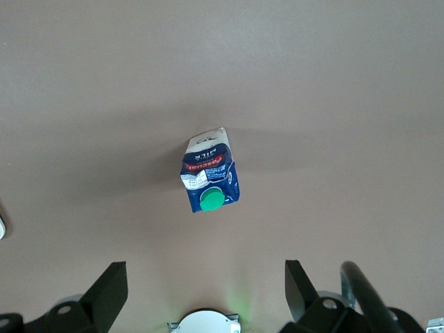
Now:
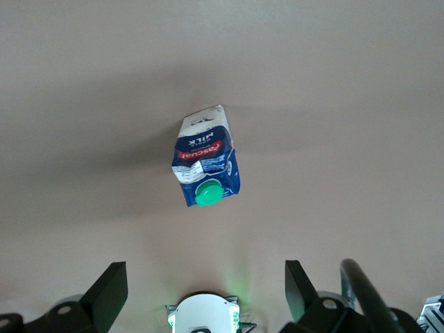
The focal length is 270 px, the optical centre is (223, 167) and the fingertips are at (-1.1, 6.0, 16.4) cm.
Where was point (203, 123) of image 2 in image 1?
[207, 142]
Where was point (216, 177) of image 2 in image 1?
[218, 184]
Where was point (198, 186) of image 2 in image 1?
[202, 192]
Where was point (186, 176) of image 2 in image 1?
[193, 183]
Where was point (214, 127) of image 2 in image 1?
[217, 144]
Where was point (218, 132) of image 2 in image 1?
[220, 148]
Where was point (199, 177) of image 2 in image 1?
[203, 184]
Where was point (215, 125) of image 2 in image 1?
[218, 143]
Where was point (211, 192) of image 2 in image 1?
[213, 198]
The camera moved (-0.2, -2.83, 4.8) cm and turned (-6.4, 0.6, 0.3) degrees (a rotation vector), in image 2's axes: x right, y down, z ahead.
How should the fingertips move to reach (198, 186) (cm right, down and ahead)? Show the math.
Match in image 1: (202, 192)
Lens distortion: small
Corrected for the turn = (202, 192) rotated by (6.4, -0.6, -0.3) degrees = (199, 162)
Parallax in y = 162 - 186 = -24 px
Pixels from centre = 162 - 167 = -5 px
Depth = (focal length * move down - pixels from centre * move ahead) / parallax = (270 * (-2.83) - (-5) * 4.8) / (-24) = (-764.1 - (-24)) / (-24) = -740.1 / (-24) = 30.8 cm
Right of the camera = (x - centre x) * depth / focal length = (198 - 223) * 30.8 / 270 = -2.9 cm
Down from the camera = (y - centre y) * depth / focal length = (186 - 167) * 30.8 / 270 = 2.2 cm
From the fingertips = (right, down, depth) - fingertips = (-2.9, 2.2, 30.8) - (-1.1, 6.0, 16.4) = (-1.8, -3.8, 14.4) cm
Between the fingers? no
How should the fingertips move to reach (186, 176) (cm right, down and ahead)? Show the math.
Match in image 1: (193, 183)
Lens distortion: small
Corrected for the turn = (193, 183) rotated by (6.4, -0.6, -0.3) degrees = (190, 153)
Parallax in y = 153 - 176 = -23 px
Pixels from centre = 153 - 167 = -14 px
Depth = (focal length * move down - pixels from centre * move ahead) / parallax = (270 * (-2.83) - (-14) * 4.8) / (-23) = (-764.1 - (-67.2)) / (-23) = -696.9 / (-23) = 30.3 cm
Right of the camera = (x - centre x) * depth / focal length = (186 - 223) * 30.3 / 270 = -4.2 cm
Down from the camera = (y - centre y) * depth / focal length = (176 - 167) * 30.3 / 270 = 1.0 cm
From the fingertips = (right, down, depth) - fingertips = (-4.2, 1.0, 30.3) - (-1.1, 6.0, 16.4) = (-3.1, -5.0, 13.9) cm
Between the fingers? no
